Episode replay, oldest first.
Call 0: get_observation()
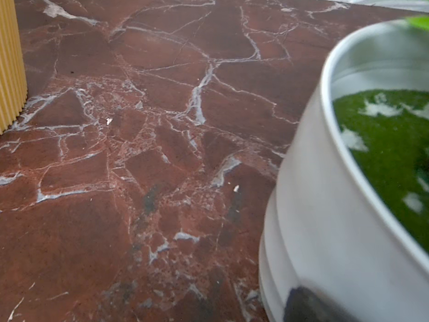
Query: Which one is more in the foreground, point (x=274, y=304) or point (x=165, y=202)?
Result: In the depth comparison of point (x=274, y=304) and point (x=165, y=202), the closer one is point (x=274, y=304).
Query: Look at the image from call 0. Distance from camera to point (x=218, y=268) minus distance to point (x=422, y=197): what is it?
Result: The distance from the camera to point (x=218, y=268) exceeds that to point (x=422, y=197) by 5.6 centimeters.
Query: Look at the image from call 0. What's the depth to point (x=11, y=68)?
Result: The estimated depth of point (x=11, y=68) from the camera is 17.9 centimeters.
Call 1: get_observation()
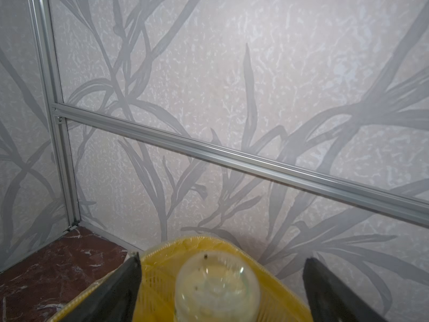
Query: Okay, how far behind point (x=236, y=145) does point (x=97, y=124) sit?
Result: Measured from the camera, point (x=97, y=124) sits behind point (x=236, y=145) by 10.2 centimeters.
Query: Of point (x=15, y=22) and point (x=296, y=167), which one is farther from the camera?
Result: Of point (x=296, y=167) and point (x=15, y=22), the one farther from the camera is point (x=15, y=22).
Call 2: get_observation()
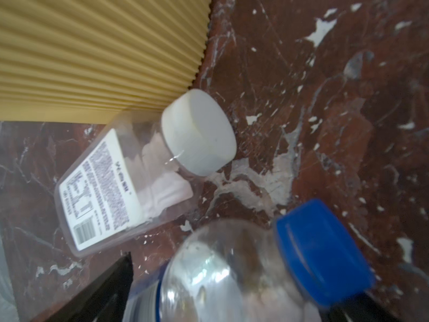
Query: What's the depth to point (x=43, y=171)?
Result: In camera coordinates, point (x=43, y=171) has a depth of 27.4 centimeters.
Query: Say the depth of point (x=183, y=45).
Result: From where the picture was taken, point (x=183, y=45) is about 10.0 centimeters away.
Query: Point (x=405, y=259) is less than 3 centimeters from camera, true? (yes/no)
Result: no
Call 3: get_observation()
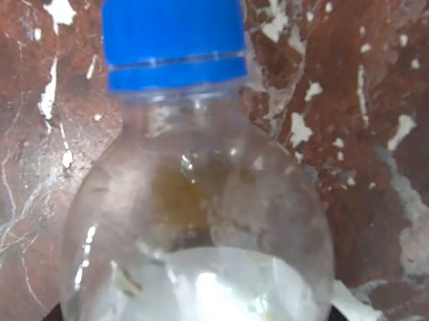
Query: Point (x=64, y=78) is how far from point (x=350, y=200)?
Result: From point (x=350, y=200) to point (x=64, y=78) it is 9.8 centimeters.
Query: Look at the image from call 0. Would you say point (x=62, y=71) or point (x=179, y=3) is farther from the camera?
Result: Comparing how far point (x=62, y=71) and point (x=179, y=3) are from the camera, the farther is point (x=179, y=3).
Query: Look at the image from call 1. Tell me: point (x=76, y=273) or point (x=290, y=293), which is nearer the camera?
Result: Of point (x=76, y=273) and point (x=290, y=293), the lower depth value goes to point (x=290, y=293).
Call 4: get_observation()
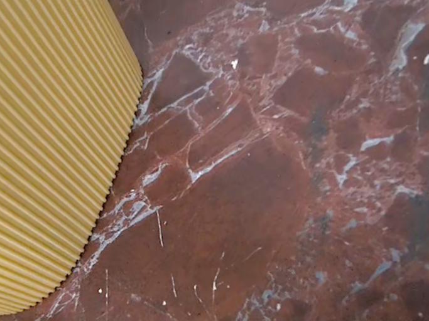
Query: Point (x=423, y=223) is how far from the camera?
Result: Seen from the camera, point (x=423, y=223) lies at a depth of 18.8 centimeters.
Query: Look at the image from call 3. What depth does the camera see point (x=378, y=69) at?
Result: The depth at point (x=378, y=69) is 9.4 centimeters.
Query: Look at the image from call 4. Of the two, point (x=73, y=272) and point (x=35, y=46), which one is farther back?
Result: Between point (x=73, y=272) and point (x=35, y=46), the object deeper in the scene is point (x=73, y=272).
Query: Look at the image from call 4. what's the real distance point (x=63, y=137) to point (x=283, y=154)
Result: In the real scene, point (x=63, y=137) and point (x=283, y=154) are separated by 11.5 centimeters, point to point.
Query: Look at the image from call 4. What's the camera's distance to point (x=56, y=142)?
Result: The range from the camera to point (x=56, y=142) is 21.3 centimeters.
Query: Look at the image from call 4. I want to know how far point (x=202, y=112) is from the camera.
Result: The camera is separated from point (x=202, y=112) by 26.2 centimeters.
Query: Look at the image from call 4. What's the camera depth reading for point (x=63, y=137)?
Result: The distance from the camera to point (x=63, y=137) comes out to 21.8 centimeters.
